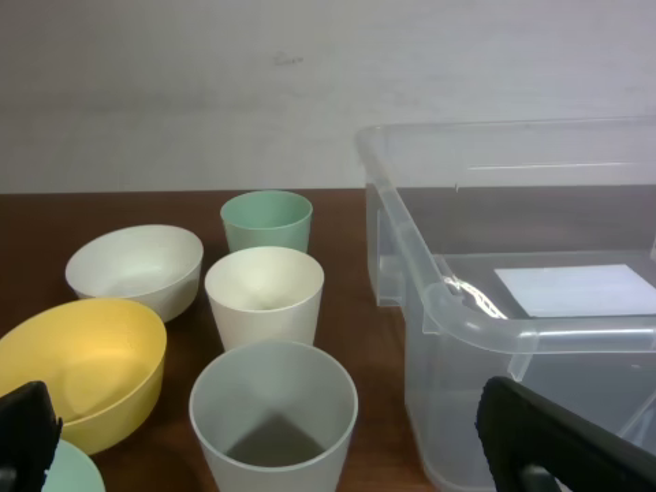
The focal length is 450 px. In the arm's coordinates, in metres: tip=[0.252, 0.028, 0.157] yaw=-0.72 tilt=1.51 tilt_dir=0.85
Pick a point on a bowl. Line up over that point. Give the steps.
Bowl: at (89, 346)
Going straight down, the gripper lands: below the image
Error right in the image ≈ -0.148 m
Error up in the image ≈ 0.193 m
Image right, in the arm's axes = (cos(yaw), sin(yaw)) = (cos(-0.72), sin(-0.72)) = (0.752, -0.659)
Image up, in the arm's axes = (-sin(yaw), cos(yaw)) = (0.659, 0.752)
Move = error right · image right + error up · image up = -0.148 · (0.752, -0.659) + 0.193 · (0.659, 0.752) = (0.016, 0.243) m
Goal = tip + move = (0.252, 0.028) + (0.016, 0.243) = (0.268, 0.271) m
Distance to move = √(0.016² + 0.243²) = 0.244 m
Lined up before the move (within 0.02 m)? 0.244 ≥ 0.02, so no
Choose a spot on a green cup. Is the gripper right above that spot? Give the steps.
Green cup: at (265, 216)
Going straight down, the gripper lands: below the image
Error right in the image ≈ -0.010 m
Error up in the image ≈ 0.304 m
Image right, in the arm's axes = (cos(yaw), sin(yaw)) = (cos(-0.72), sin(-0.72)) = (0.752, -0.659)
Image up, in the arm's axes = (-sin(yaw), cos(yaw)) = (0.659, 0.752)
Move = error right · image right + error up · image up = -0.010 · (0.752, -0.659) + 0.304 · (0.659, 0.752) = (0.193, 0.235) m
Goal = tip + move = (0.252, 0.028) + (0.193, 0.235) = (0.445, 0.263) m
Distance to move = √(0.193² + 0.235²) = 0.304 m
Lined up (within 0.02 m)? 0.304 ≥ 0.02, so no
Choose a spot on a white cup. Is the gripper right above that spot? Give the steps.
White cup: at (263, 282)
Going straight down, the gripper lands: below the image
Error right in the image ≈ -0.011 m
Error up in the image ≈ 0.208 m
Image right, in the arm's axes = (cos(yaw), sin(yaw)) = (cos(-0.72), sin(-0.72)) = (0.752, -0.659)
Image up, in the arm's axes = (-sin(yaw), cos(yaw)) = (0.659, 0.752)
Move = error right · image right + error up · image up = -0.011 · (0.752, -0.659) + 0.208 · (0.659, 0.752) = (0.129, 0.164) m
Goal = tip + move = (0.252, 0.028) + (0.129, 0.164) = (0.381, 0.192) m
Distance to move = √(0.129² + 0.164²) = 0.209 m
Lined up (within 0.02 m)? 0.209 ≥ 0.02, so no
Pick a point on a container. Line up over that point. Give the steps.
Container: at (539, 217)
Going straight down, the gripper lands: below the image
Error right in the image ≈ 0.251 m
Error up in the image ≈ 0.314 m
Image right, in the arm's axes = (cos(yaw), sin(yaw)) = (cos(-0.72), sin(-0.72)) = (0.752, -0.659)
Image up, in the arm's axes = (-sin(yaw), cos(yaw)) = (0.659, 0.752)
Move = error right · image right + error up · image up = 0.251 · (0.752, -0.659) + 0.314 · (0.659, 0.752) = (0.396, 0.071) m
Goal = tip + move = (0.252, 0.028) + (0.396, 0.071) = (0.648, 0.099) m
Distance to move = √(0.396² + 0.071²) = 0.402 m
Lined up before the move (within 0.02 m)? 0.402 ≥ 0.02, so no
